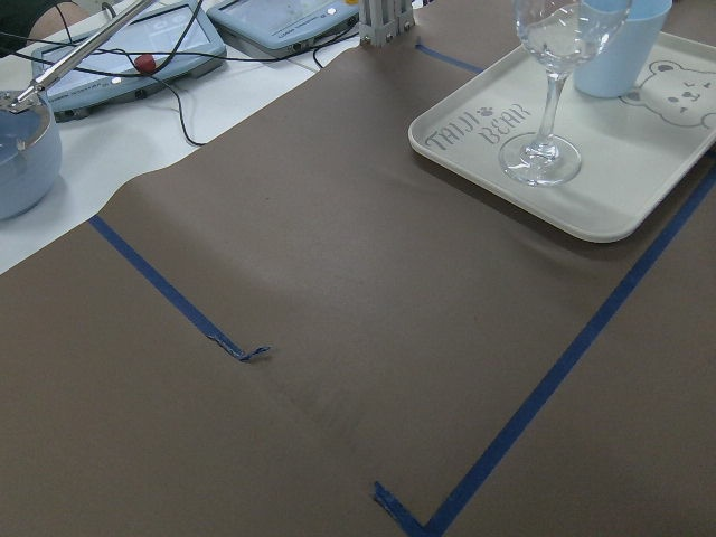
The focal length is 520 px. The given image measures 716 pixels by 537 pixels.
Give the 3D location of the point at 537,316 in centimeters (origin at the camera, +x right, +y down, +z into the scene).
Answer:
(12.6, 3.1, 36.6)

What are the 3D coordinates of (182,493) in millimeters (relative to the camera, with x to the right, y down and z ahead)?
(-107, 135, 316)

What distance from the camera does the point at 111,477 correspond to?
1.073ft

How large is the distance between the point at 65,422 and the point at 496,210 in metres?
0.36

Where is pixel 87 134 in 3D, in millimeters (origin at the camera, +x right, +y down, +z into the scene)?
(-388, -196, 745)

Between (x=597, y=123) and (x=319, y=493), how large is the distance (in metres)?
0.41

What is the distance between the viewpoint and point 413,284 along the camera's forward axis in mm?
395

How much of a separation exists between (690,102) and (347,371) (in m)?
0.42

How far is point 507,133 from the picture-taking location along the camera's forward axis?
49.2cm

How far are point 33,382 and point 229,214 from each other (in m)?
0.20

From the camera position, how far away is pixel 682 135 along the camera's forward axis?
464 mm

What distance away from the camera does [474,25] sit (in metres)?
0.63

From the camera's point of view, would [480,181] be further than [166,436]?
Yes

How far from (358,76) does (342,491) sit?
44.4 cm

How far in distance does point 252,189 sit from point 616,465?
361mm

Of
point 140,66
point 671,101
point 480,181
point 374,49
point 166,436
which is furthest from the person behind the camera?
point 140,66

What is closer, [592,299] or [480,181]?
[592,299]

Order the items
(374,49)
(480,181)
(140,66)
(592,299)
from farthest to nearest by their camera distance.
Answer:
(140,66) → (374,49) → (480,181) → (592,299)

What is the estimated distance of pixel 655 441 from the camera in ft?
1.00

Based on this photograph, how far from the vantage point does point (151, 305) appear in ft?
1.35

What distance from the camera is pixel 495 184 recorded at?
45.1 centimetres

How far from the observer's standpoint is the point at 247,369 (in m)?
0.36
